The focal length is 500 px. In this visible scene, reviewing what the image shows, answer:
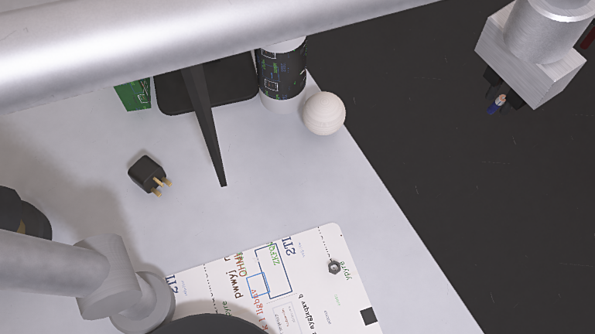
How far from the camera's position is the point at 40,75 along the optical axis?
9.33 inches

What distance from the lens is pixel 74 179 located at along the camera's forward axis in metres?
0.754

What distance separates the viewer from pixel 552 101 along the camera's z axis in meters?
1.689

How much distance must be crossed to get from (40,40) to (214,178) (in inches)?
20.71

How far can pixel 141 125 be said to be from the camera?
2.617 feet

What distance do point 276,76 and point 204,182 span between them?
0.192 meters

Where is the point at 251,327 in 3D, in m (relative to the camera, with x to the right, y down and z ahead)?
(-0.058, 0.199, 0.612)

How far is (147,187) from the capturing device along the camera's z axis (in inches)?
28.47

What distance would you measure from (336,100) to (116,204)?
0.364 m

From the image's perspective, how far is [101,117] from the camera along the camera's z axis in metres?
0.806

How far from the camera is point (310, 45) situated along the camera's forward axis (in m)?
1.808

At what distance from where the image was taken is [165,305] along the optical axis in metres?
0.631

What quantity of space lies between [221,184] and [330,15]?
14.21 inches

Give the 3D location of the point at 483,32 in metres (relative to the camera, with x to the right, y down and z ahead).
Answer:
(0.208, -0.150, 0.563)

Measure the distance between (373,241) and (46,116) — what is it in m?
0.562

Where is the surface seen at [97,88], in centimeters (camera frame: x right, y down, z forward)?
(-10.6, -4.1, 26.0)

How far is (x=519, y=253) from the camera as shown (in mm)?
1450
